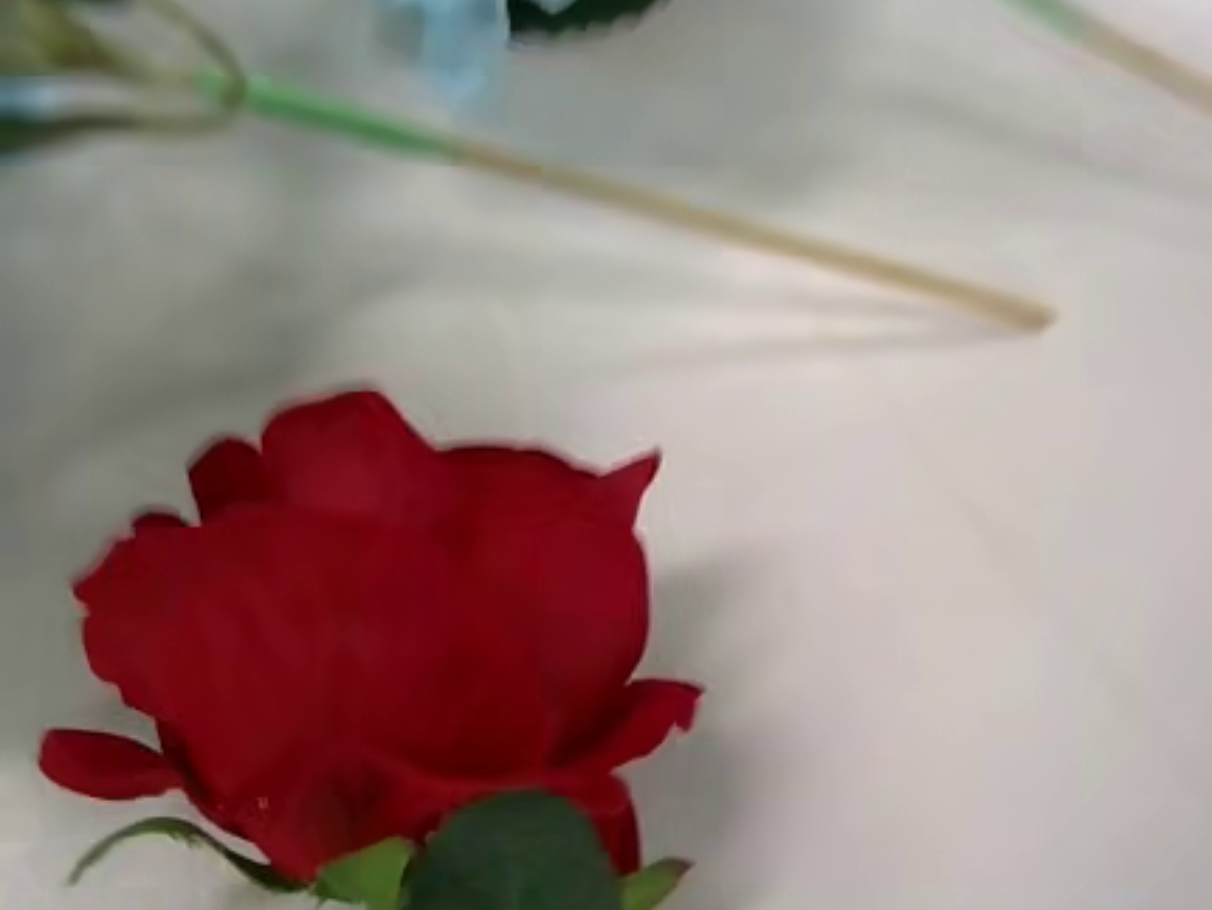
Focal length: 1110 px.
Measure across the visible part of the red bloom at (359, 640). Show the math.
True span ≈ 8.5 cm
Edge pixels: (81, 577), (691, 717)
Apparent span = √((691 - 81)² + (717 - 577)²) = 626 px
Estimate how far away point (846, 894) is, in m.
0.200
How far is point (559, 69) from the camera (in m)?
0.239
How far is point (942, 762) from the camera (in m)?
0.210
